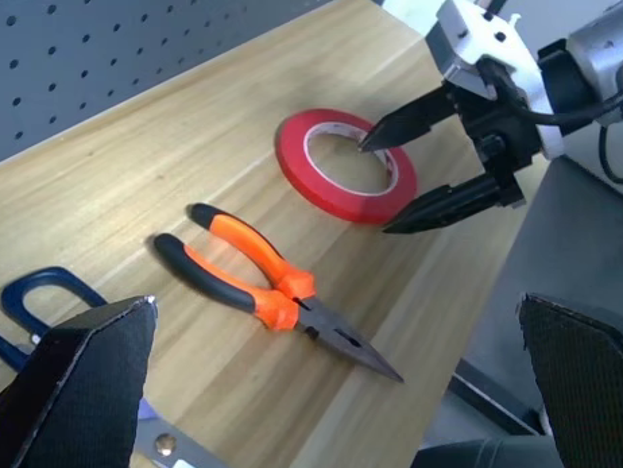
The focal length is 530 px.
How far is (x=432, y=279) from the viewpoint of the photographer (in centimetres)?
35.4

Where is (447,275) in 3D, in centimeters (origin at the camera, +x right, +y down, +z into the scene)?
(9.1, 2.9, 36.2)

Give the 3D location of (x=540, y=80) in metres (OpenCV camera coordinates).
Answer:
(0.114, -0.077, 0.273)

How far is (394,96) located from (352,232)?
0.195m

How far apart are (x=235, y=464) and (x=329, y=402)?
6.0 centimetres

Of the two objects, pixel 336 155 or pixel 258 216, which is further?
pixel 336 155

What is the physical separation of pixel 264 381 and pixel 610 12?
0.280 meters

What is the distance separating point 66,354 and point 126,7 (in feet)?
1.034

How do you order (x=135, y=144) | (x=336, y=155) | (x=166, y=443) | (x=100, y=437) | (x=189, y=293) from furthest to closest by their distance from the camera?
(x=336, y=155) > (x=135, y=144) > (x=189, y=293) > (x=166, y=443) > (x=100, y=437)

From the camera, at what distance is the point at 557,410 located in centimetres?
9.0

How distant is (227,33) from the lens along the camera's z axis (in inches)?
17.21

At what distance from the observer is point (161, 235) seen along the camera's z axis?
0.951 ft

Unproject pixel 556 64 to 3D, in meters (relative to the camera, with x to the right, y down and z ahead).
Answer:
(0.141, -0.098, 0.315)

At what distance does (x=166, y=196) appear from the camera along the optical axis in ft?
1.056

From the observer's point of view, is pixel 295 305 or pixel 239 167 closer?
pixel 295 305

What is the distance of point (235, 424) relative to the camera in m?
0.245

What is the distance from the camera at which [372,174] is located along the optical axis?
40.9 centimetres

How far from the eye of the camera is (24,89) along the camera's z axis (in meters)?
0.286

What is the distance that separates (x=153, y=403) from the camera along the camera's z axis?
9.39 inches

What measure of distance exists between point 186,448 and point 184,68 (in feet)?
0.941

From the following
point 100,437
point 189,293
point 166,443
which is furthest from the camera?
point 189,293

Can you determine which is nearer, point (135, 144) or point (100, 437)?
point (100, 437)

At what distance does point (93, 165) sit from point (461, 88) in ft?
0.722
